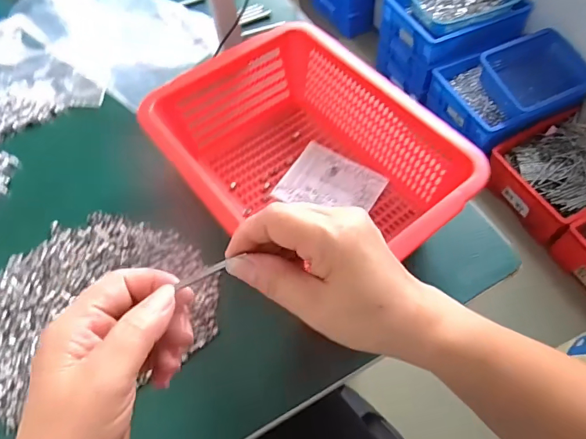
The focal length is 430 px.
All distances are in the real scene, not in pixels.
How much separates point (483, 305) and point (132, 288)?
153.2 cm

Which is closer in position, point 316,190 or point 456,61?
point 316,190

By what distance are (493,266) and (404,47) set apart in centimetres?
125.3

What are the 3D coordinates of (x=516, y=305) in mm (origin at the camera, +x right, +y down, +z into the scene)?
(790, 303, 1475)

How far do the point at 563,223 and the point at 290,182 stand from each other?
103.0 centimetres

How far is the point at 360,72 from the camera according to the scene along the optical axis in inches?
18.56

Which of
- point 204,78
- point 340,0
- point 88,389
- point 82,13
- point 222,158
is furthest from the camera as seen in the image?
point 340,0

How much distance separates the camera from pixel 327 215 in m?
0.24

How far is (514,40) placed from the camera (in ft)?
4.58

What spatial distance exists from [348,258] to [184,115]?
0.33 m

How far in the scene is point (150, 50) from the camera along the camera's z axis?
0.62 meters

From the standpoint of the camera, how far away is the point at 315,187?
0.50m

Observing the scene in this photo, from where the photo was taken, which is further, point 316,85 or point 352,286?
point 316,85

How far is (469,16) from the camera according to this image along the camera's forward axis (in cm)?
141.7

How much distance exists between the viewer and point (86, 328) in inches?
9.33

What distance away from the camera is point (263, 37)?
49.8cm

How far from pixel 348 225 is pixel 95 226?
0.36 metres

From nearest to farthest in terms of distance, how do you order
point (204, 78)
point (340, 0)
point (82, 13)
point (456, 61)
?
1. point (204, 78)
2. point (82, 13)
3. point (456, 61)
4. point (340, 0)

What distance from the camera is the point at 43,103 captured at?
58.9 centimetres

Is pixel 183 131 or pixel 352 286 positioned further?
pixel 183 131

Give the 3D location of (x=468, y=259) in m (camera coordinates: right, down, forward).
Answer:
(0.186, 0.043, 0.442)

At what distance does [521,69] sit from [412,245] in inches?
51.95

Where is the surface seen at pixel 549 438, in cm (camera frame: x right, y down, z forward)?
(17.9, 15.3, 29.2)
